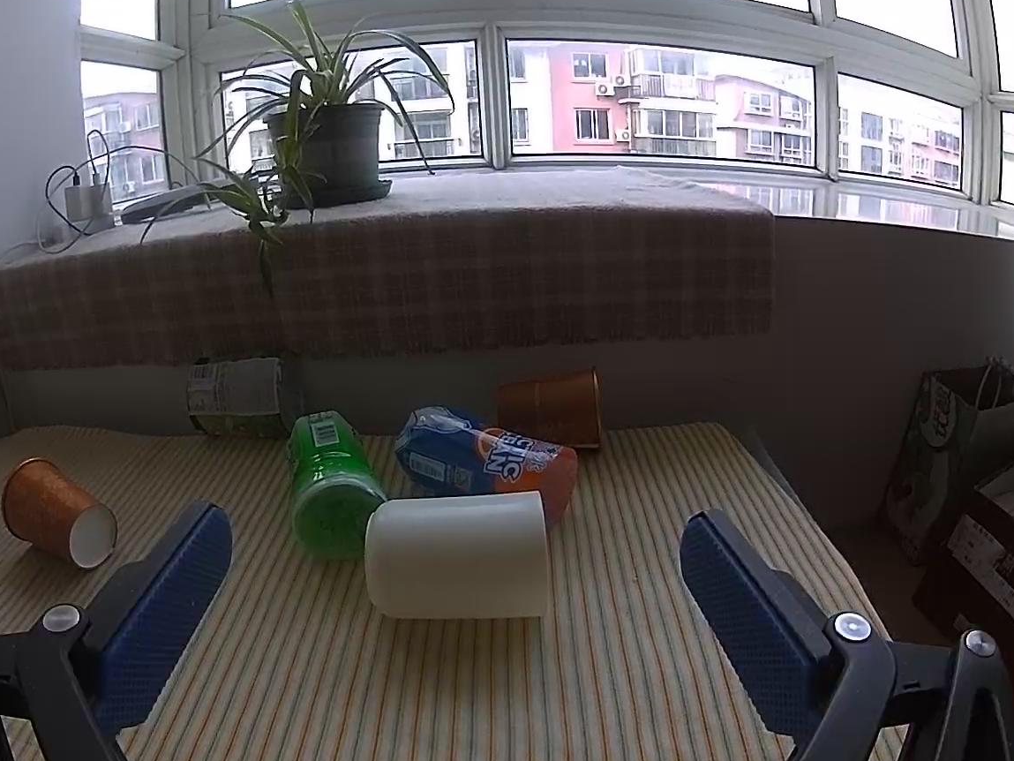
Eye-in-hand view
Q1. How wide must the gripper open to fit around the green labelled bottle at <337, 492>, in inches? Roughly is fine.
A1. Probably around 2 in.

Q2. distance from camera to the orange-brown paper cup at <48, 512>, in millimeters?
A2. 298 mm from the camera.

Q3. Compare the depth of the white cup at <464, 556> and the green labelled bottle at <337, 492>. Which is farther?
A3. I think the green labelled bottle.

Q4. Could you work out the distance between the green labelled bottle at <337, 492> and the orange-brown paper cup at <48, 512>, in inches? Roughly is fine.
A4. About 9 in.

